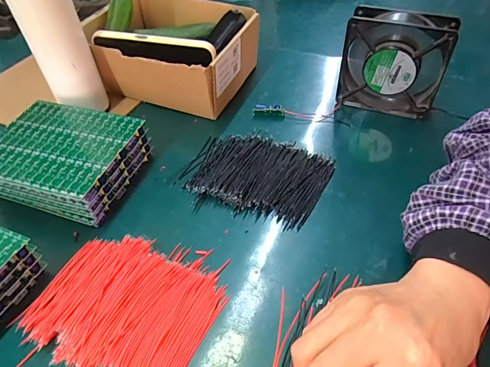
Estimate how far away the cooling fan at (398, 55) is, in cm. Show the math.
Endpoints: (342, 47), (448, 65)
Actual span ≈ 13.5 cm
Span in the image = √((448 - 342)² + (65 - 47)²) = 108 px
Focal length ≈ 360 px
Distance = focal length · actual span / span in the image = 360 · 13.5 / 108 = 45.0 cm
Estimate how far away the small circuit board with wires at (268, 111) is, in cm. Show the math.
Endpoints: (253, 109), (284, 111)
Actual span ≈ 4.3 cm
Span in the image = √((284 - 253)² + (111 - 109)²) = 31 px
Distance = focal length · actual span / span in the image = 360 · 4.3 / 31 = 49.9 cm
